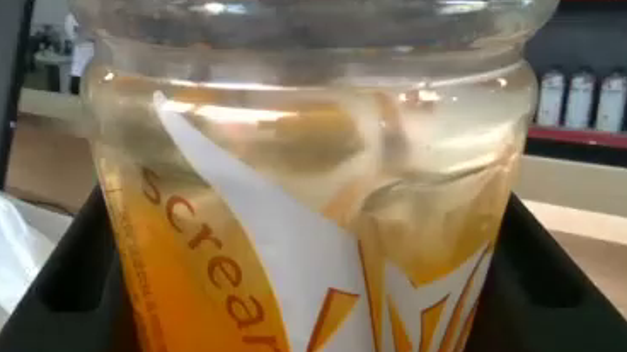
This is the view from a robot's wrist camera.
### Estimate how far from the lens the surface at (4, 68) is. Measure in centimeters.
Maybe 50.3 centimeters.

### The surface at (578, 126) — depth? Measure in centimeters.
That's 170.8 centimeters.

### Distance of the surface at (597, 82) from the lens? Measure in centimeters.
178.2 centimeters, roughly.

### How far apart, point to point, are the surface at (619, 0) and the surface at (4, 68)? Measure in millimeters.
Close to 1726 millimeters.

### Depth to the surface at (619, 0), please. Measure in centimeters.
Around 169.1 centimeters.

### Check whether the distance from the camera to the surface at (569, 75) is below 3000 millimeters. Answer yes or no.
yes

